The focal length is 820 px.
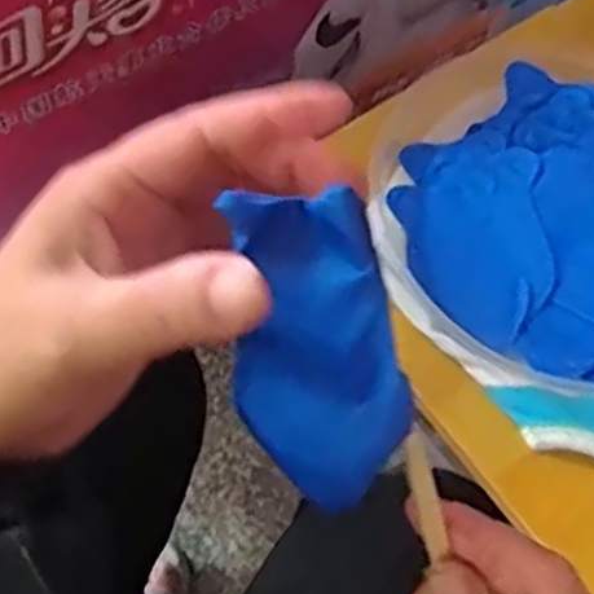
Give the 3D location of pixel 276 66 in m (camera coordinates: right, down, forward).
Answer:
(-0.019, -0.220, 0.762)

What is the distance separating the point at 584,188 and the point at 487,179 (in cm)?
5.8

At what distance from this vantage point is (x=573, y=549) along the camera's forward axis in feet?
1.627

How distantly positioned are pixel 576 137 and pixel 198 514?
59.1 centimetres

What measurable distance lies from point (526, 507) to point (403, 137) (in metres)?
0.233

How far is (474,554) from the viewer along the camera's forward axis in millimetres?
278

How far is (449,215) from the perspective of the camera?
54.5 centimetres

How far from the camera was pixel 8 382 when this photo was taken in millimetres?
223

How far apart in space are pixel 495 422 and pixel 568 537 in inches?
2.62

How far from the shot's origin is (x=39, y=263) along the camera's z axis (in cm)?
22.7

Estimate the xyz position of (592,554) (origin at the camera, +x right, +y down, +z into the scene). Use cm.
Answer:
(15.3, 13.1, 49.6)

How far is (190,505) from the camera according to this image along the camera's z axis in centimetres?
94.5

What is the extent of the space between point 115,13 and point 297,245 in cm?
40.9

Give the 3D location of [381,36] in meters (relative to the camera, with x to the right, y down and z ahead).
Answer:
(0.088, -0.272, 0.840)

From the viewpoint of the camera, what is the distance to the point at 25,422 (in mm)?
225

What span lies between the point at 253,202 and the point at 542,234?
0.349m

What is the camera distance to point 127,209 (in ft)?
0.829

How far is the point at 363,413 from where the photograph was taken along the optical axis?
247 mm
